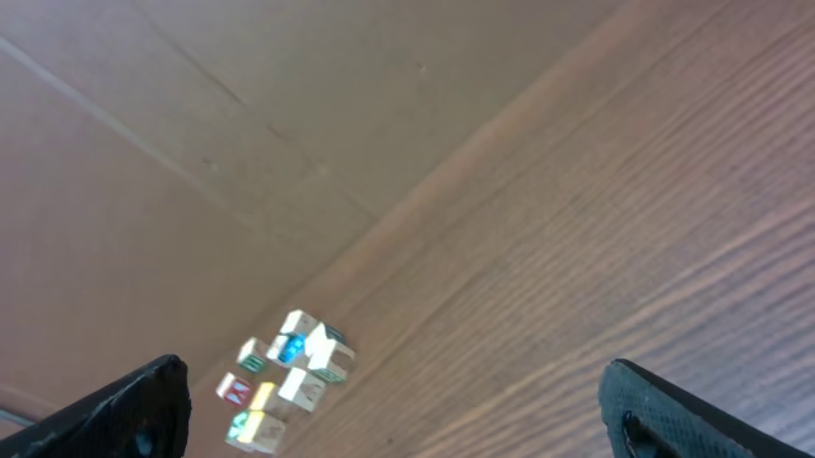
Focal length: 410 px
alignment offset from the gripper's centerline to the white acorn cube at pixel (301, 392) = left by 10.4cm / down by 24.9cm
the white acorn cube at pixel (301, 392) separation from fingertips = 35.6cm
